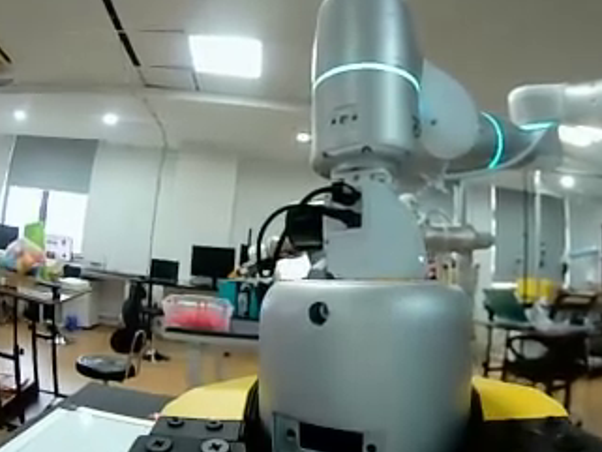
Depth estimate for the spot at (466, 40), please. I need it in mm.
It's roughly 2457 mm from the lens.
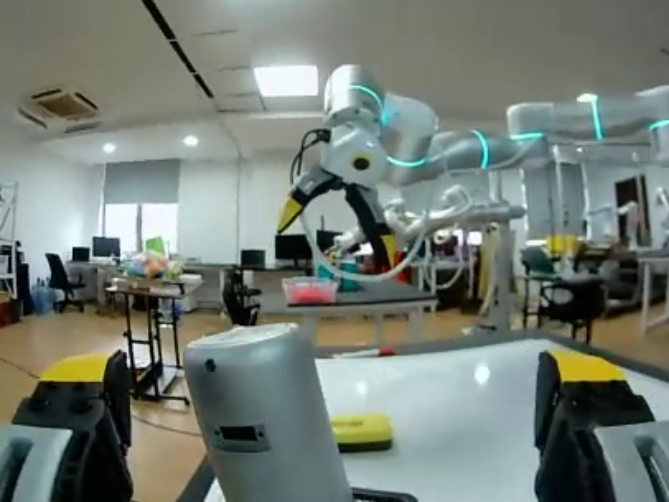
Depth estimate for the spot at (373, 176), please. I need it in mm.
It's roughly 457 mm from the lens.
